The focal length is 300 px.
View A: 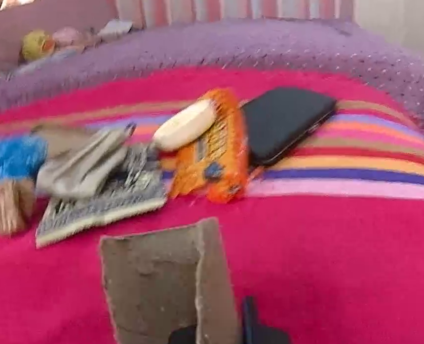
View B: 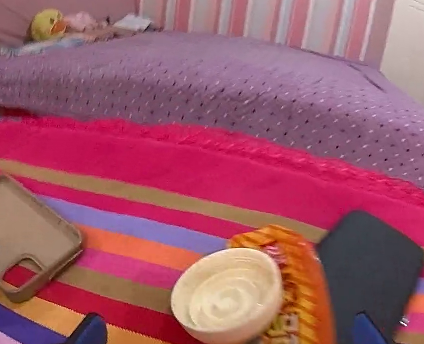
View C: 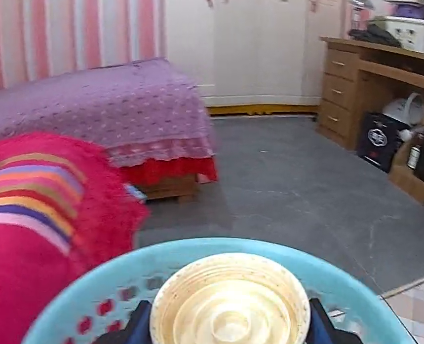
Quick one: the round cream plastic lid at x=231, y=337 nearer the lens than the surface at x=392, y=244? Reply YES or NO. YES
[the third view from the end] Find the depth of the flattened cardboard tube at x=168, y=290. Approx. 3.9 inches
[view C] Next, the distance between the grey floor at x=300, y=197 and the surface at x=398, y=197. Approx. 21.0 inches
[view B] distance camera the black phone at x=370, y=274 Approx. 7.0 inches
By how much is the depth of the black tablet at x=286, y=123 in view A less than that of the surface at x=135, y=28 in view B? 81.4 inches
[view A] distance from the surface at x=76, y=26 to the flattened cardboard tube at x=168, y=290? Approx. 108.9 inches
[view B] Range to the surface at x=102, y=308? Approx. 6.4 inches
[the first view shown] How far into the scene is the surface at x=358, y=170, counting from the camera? Approx. 8.7 inches
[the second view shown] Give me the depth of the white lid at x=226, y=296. Approx. 5.9 inches
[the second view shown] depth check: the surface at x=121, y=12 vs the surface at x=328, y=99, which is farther The surface at x=121, y=12
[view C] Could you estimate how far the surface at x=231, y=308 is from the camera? Approx. 4.3 inches
